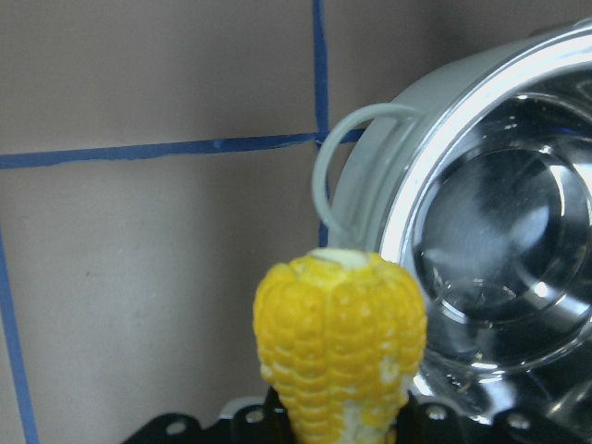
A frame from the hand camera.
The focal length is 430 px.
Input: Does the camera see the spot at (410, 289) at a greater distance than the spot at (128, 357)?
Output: Nope
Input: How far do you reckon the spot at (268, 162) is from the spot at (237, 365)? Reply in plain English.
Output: Roughly 16.5 cm in a straight line.
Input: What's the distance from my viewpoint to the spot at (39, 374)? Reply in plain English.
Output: About 33.0 cm from the camera.
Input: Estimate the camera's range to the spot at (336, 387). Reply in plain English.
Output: About 11.1 cm.
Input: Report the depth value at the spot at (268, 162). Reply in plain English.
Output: It's roughly 32.0 cm from the lens.
